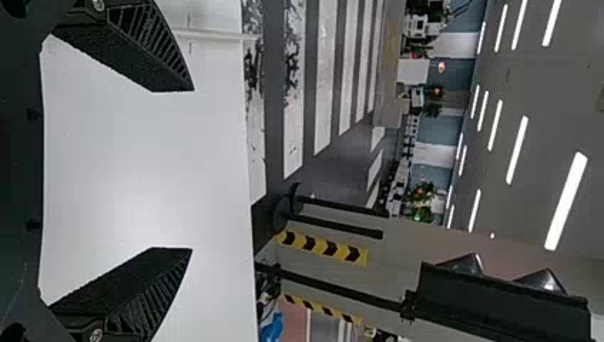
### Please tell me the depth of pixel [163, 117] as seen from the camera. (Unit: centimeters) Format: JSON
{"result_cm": 42.5}

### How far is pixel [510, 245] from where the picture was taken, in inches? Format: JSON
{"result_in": 103.5}

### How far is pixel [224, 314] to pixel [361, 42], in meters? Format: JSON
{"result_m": 4.521}

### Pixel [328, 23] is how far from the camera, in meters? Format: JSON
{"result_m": 3.124}

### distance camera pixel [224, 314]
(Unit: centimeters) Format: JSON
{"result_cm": 64.7}

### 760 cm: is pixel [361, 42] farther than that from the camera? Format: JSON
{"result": false}

